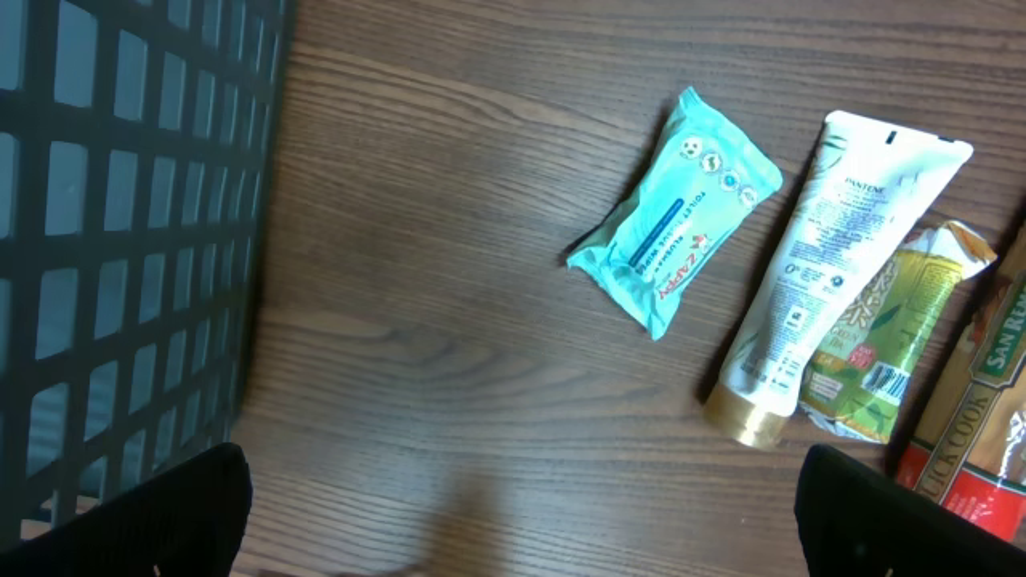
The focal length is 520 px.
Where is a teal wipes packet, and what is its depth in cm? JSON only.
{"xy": [675, 212], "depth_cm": 30.4}
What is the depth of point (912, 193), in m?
0.294
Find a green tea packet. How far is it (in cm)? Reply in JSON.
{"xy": [880, 337], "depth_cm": 30.5}
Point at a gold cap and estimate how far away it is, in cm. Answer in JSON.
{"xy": [749, 419], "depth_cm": 31.1}
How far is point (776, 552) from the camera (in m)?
0.374
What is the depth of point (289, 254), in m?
0.338
